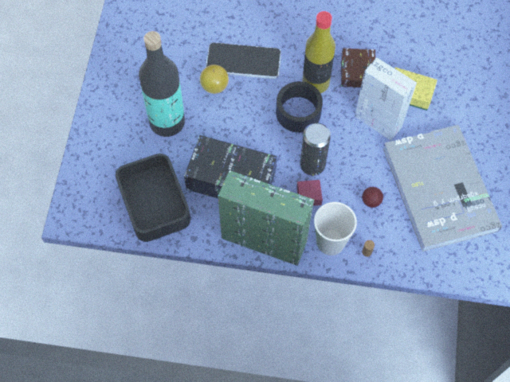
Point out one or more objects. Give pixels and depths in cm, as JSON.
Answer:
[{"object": "block", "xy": [311, 190], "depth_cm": 171.0}, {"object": "tray", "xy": [153, 197], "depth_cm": 173.0}]

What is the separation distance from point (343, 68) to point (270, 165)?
298 millimetres

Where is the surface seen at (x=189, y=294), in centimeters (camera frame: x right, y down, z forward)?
(-20.2, 31.9, 263.4)

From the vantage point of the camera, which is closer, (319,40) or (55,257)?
(319,40)

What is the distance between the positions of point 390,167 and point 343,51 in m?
0.281

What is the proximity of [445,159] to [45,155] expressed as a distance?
1536 millimetres

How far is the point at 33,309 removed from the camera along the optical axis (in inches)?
102.83

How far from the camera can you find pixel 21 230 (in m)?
2.721

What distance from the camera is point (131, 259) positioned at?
2682 millimetres

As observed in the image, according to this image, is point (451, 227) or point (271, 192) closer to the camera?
point (271, 192)

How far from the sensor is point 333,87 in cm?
184.5

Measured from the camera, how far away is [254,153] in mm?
1702

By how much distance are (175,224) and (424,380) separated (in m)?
1.185

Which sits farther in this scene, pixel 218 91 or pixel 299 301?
pixel 299 301

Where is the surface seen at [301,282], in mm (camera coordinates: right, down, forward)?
(144, 284, 2652)

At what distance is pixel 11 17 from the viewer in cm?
306.4

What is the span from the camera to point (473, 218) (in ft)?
5.539

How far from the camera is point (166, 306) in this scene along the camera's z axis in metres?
2.618
